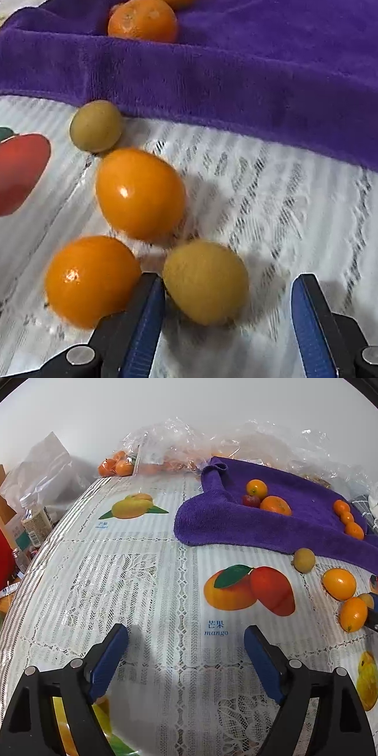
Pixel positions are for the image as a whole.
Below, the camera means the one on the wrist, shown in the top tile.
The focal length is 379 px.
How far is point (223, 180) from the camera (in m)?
0.158
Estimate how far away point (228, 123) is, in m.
0.168
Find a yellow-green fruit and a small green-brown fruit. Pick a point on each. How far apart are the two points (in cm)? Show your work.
Yellow-green fruit: at (207, 280), depth ~ 10.9 cm
Small green-brown fruit: at (95, 125), depth ~ 15.9 cm
Offset across the image ~ 7.6 cm
Depth offset = 15.9 - 10.9 = 5.0 cm
Total distance = sqrt(offset across the image**2 + depth offset**2) = sqrt(7.6**2 + 5.0**2) = 9.1 cm
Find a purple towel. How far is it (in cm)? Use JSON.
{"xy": [313, 46], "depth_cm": 20.9}
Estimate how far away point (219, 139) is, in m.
0.171
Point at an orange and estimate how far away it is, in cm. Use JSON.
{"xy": [92, 279], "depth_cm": 10.5}
